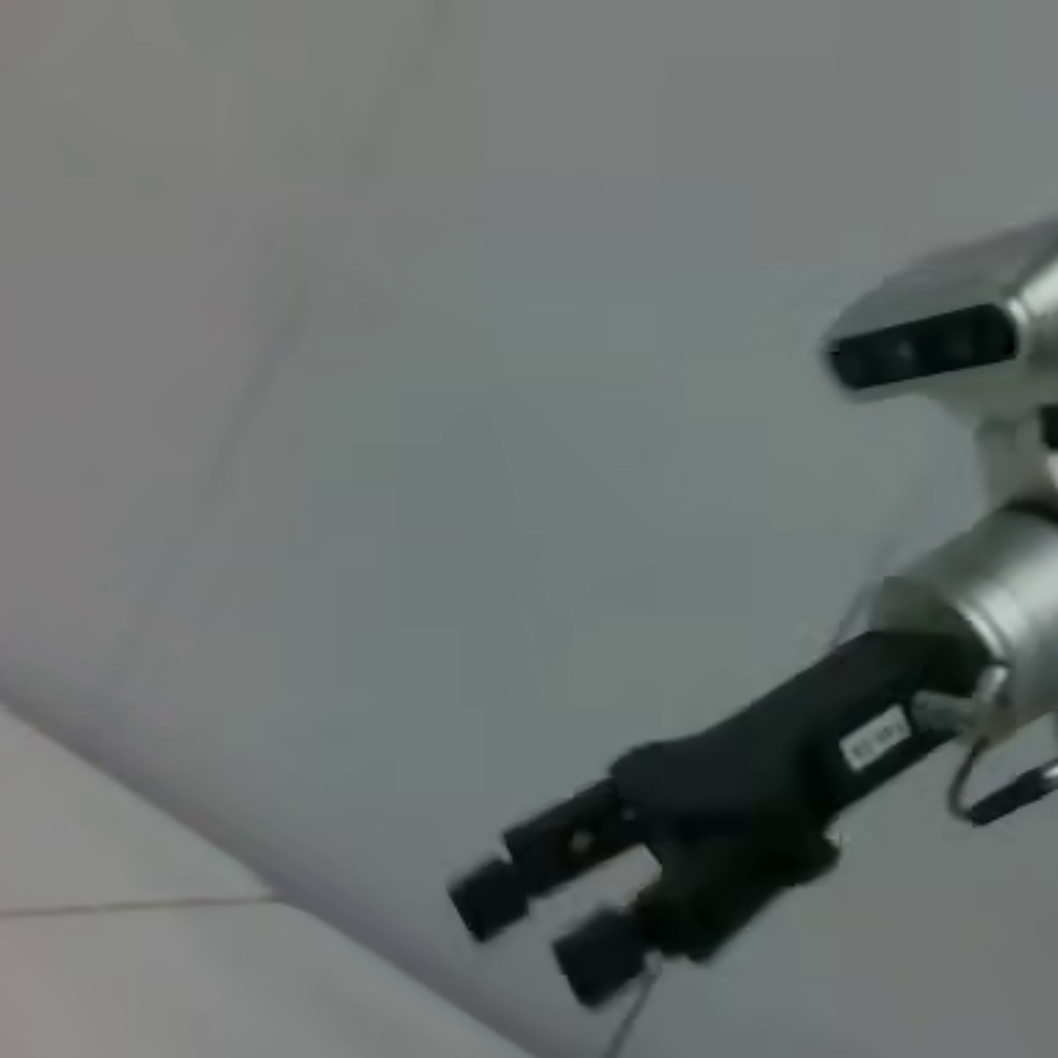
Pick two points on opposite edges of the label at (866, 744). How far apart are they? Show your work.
Actual size ≈ 2.4 cm
Edge pixels: (844, 759), (906, 721)
Apparent size = √((906 − 844)² + (759 − 721)²) = 73 px
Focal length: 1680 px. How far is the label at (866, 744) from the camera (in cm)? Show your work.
Distance = focal length × actual size / apparent size = 1680 × 2.4 / 73 = 55.2 cm
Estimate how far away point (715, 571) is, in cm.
92.0
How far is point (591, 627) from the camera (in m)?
0.939
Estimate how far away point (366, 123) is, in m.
1.003
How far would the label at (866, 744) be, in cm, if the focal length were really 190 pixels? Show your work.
Distance = focal length × actual size / apparent size = 190 × 2.4 / 73 = 6.2 cm
